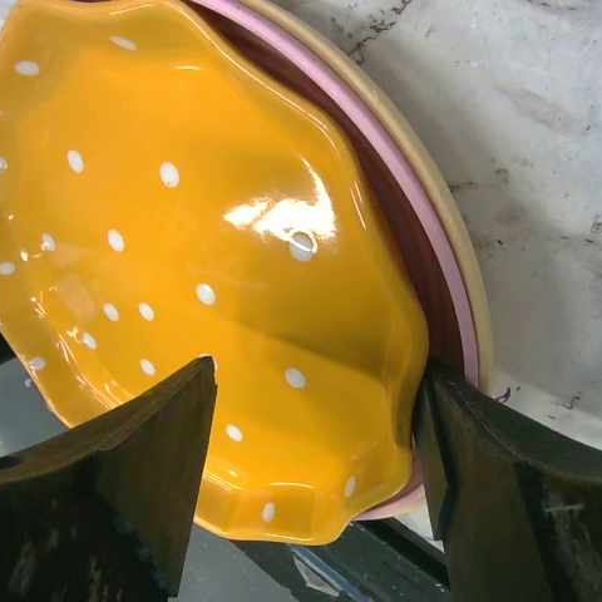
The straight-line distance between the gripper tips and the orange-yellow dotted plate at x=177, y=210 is 7 cm.
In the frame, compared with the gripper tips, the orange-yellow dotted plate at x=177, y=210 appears higher.
